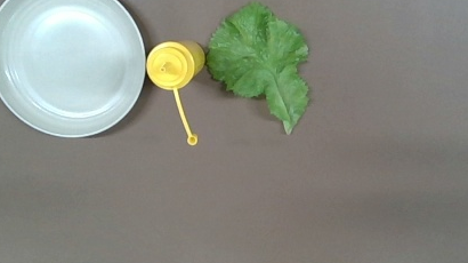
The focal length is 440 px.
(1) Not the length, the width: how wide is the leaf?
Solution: 14.1 cm
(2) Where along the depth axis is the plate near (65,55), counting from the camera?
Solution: It's about 56.9 cm away.
